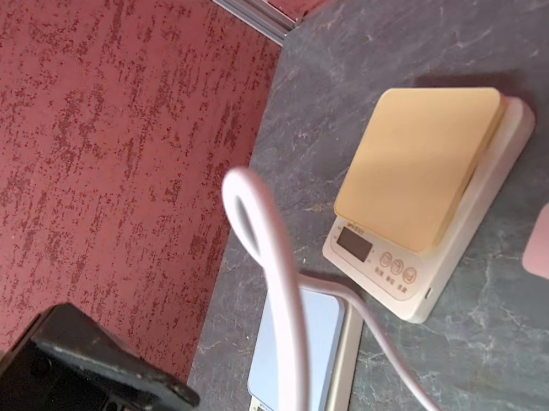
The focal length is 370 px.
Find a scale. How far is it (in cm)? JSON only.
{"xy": [443, 143], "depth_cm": 29.5}
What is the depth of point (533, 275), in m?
0.249
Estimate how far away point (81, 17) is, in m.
0.571
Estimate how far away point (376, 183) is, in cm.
34.5
